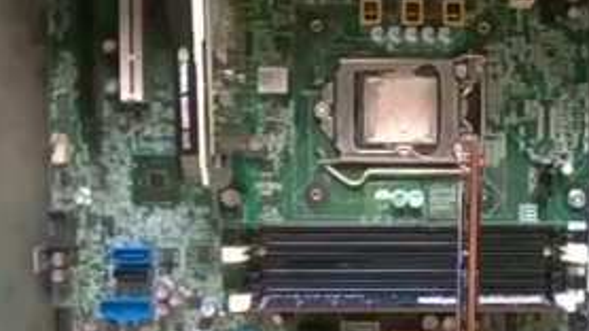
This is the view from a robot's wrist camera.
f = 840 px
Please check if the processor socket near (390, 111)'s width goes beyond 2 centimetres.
yes
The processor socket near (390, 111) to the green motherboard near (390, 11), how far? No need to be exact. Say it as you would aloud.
four centimetres
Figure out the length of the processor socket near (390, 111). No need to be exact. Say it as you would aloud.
seven centimetres
